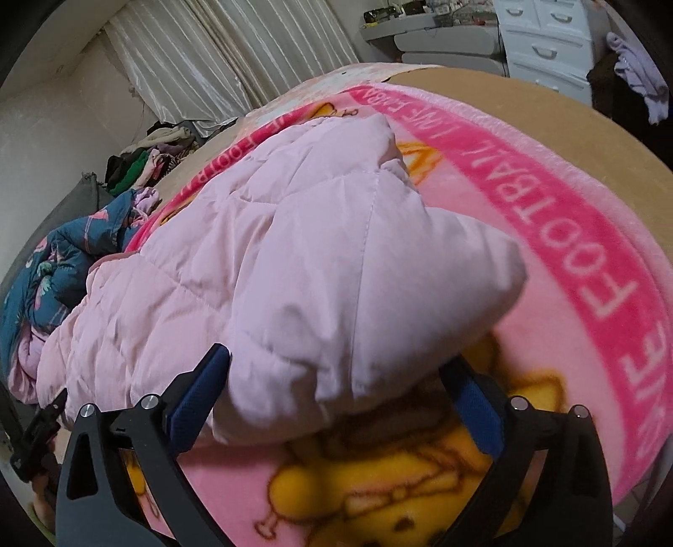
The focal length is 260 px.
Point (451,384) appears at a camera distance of 9.2cm.
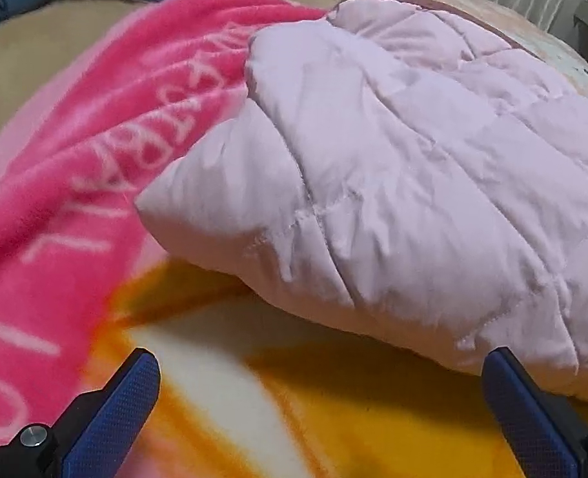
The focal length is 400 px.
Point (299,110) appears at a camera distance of 15.8cm.
